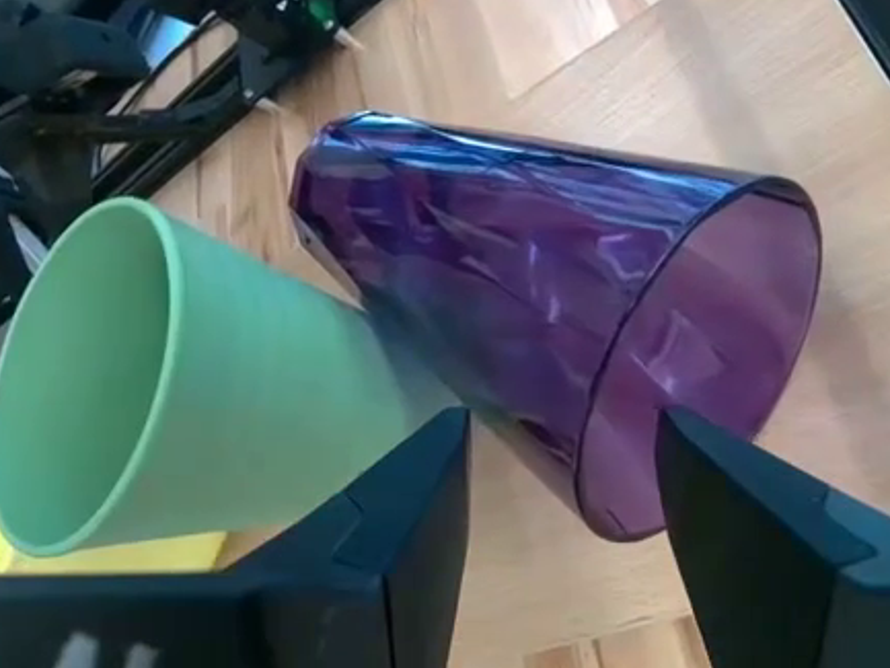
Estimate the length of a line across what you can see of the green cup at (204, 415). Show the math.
Physical size ≈ 7.2 cm
Edge pixels: (141, 540), (277, 272)
Apparent size = √((277 - 141)² + (540 - 272)²) = 301 px
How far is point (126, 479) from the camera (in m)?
0.135
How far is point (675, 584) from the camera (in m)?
0.189
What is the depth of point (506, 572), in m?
0.220
